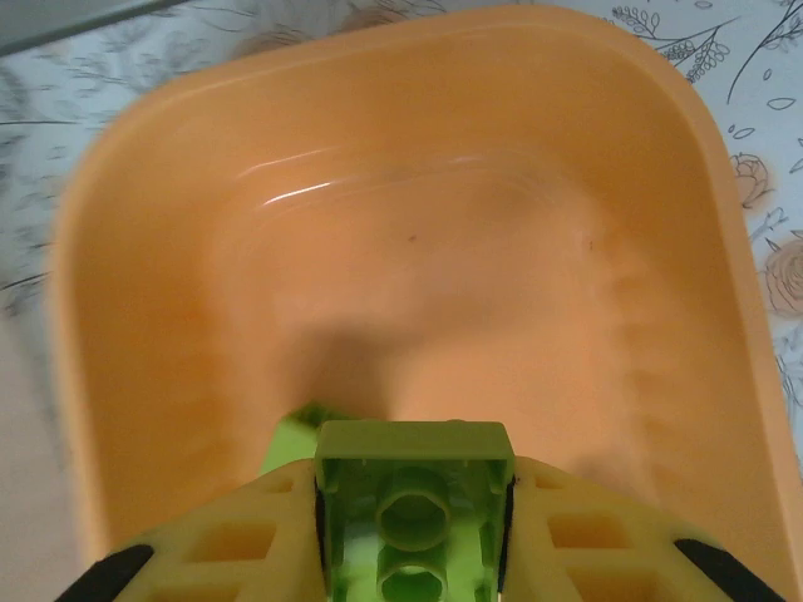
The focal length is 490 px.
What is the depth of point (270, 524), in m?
0.068
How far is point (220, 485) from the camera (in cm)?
15.6
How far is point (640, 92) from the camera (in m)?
0.118
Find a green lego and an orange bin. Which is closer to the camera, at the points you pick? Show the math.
Green lego: pixel (414, 492), depth ≈ 7.8 cm
Orange bin: pixel (467, 216), depth ≈ 17.2 cm
Depths: 7.8 < 17.2
Answer: green lego
